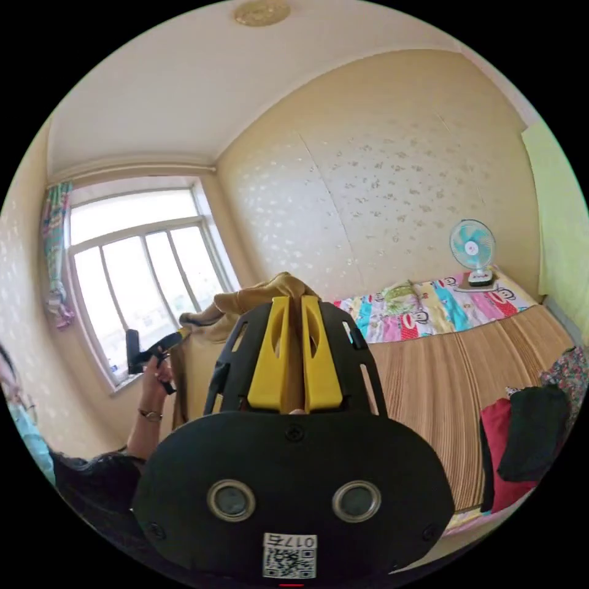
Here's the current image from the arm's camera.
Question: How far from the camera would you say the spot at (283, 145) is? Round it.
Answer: Roughly 168 cm from the viewpoint.

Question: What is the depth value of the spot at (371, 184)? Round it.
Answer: I'd estimate 146 cm.

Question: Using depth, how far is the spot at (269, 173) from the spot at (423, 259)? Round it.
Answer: The distance is about 220 cm.

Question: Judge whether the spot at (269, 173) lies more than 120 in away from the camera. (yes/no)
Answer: No.

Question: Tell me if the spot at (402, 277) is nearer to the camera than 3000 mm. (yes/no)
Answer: Yes.

